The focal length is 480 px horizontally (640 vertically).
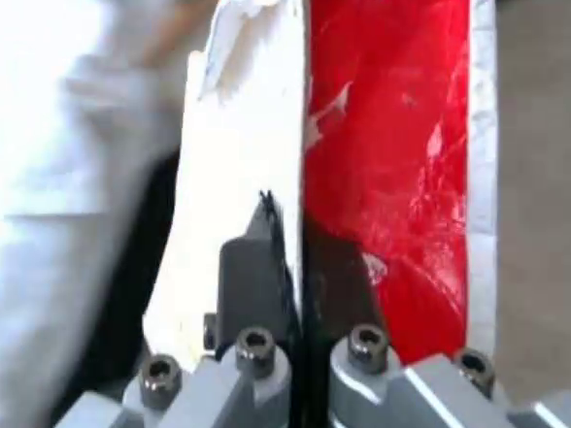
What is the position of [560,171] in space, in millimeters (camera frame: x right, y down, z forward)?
(396, -46, 725)

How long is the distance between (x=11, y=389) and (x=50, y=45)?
0.56 meters

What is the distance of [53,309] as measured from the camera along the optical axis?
0.72m

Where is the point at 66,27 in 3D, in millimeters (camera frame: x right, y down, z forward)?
(-460, -294, 953)

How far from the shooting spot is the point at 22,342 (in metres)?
0.67

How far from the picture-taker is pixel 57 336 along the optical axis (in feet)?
2.36

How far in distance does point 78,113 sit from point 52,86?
0.157 feet

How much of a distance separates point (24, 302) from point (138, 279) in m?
0.22

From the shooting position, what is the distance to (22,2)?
3.192ft

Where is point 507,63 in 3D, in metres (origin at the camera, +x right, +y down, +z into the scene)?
(0.405, -0.208, 0.917)

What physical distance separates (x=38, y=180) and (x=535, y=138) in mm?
786

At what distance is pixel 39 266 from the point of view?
2.332ft

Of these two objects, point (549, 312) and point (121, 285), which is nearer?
point (549, 312)

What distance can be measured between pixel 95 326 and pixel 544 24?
89.7 cm

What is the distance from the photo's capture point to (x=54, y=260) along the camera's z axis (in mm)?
730

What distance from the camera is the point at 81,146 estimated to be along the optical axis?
0.72 metres

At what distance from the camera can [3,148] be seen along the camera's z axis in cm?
69.5

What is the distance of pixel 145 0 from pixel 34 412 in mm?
751

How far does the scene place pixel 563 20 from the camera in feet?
2.87
